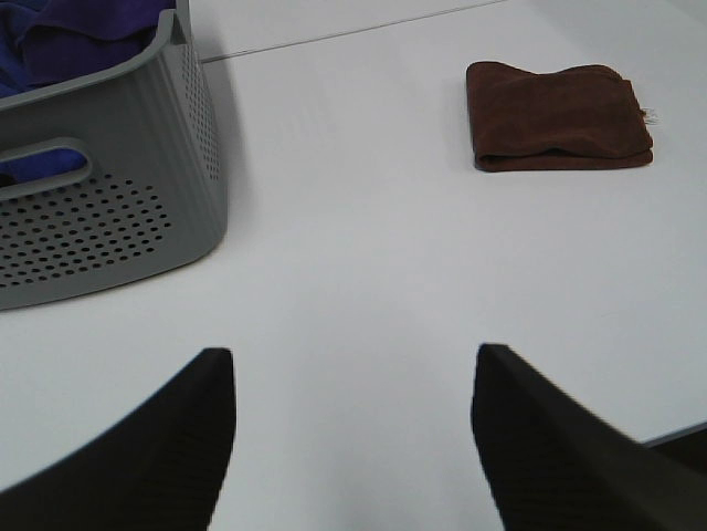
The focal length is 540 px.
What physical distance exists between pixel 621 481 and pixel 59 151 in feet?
1.234

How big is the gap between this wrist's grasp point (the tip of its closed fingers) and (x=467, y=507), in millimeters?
261

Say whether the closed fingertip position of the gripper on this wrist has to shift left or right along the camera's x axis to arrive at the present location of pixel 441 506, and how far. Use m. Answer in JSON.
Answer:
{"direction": "right", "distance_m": 0.055}

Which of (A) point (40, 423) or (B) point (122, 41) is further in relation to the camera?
(B) point (122, 41)

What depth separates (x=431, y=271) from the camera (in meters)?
0.454

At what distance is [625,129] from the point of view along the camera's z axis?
20.71 inches

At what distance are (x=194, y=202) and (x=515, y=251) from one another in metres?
0.266

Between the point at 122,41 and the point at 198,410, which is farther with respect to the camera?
the point at 122,41

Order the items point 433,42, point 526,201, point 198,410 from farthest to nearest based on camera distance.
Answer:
point 433,42
point 526,201
point 198,410

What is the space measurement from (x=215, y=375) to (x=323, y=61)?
2.052 ft

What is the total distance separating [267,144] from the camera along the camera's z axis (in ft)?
1.901

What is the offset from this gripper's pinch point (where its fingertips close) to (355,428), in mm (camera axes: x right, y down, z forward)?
(3, 95, 251)

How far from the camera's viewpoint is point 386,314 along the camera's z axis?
1.409 ft

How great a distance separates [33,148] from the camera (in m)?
0.335

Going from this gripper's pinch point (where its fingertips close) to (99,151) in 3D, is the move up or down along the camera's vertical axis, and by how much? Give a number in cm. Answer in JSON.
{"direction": "up", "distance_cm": 9.0}

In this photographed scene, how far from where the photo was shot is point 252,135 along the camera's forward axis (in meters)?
0.591

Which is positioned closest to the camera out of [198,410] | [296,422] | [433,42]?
[198,410]

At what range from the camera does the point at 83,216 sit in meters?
0.390

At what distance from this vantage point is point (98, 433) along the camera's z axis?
1.253 ft

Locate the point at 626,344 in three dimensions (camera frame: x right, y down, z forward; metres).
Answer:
(0.200, 0.075, 0.399)

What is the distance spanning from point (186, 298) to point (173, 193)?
9.5 centimetres

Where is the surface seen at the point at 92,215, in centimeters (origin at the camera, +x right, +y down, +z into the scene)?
(-18.6, -1.9, 39.3)

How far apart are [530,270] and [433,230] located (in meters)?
0.089

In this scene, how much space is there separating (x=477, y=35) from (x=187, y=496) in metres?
0.698

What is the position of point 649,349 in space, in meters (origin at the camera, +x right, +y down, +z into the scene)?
(0.214, 0.077, 0.396)

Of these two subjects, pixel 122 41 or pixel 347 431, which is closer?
pixel 347 431

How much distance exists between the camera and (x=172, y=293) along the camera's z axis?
17.99 inches
